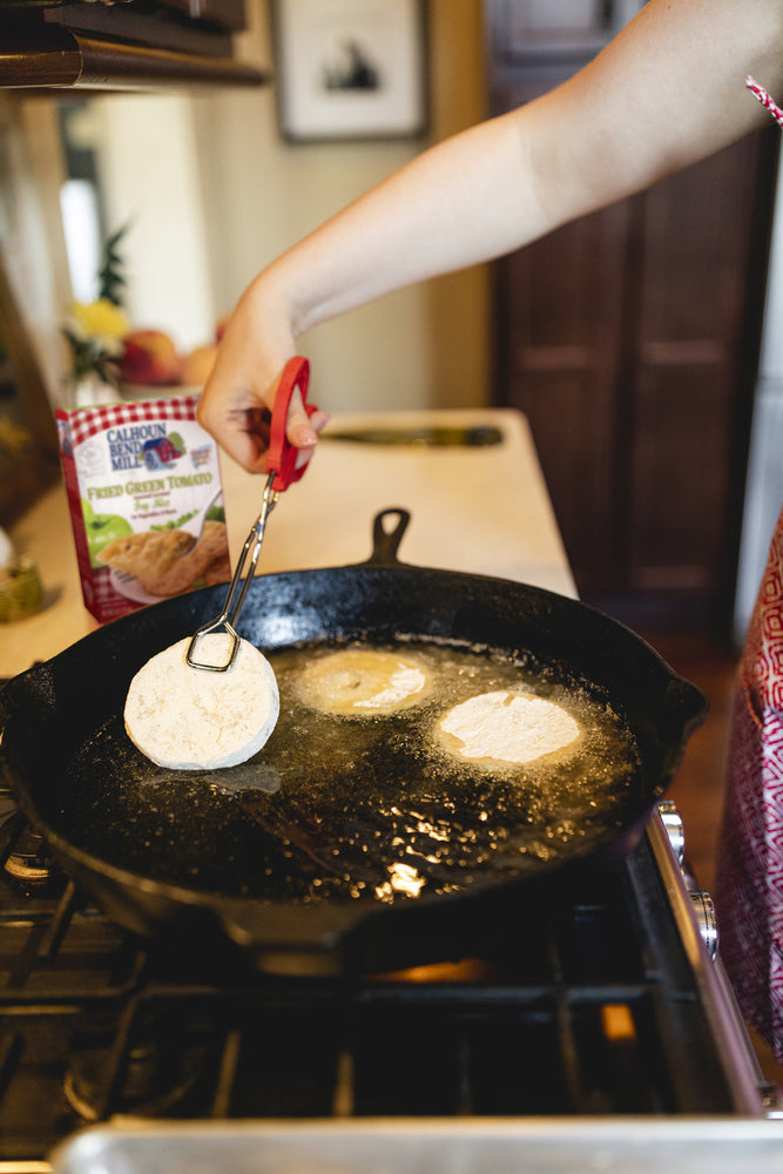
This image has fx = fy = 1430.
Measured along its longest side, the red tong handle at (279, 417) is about 3.3 inches.
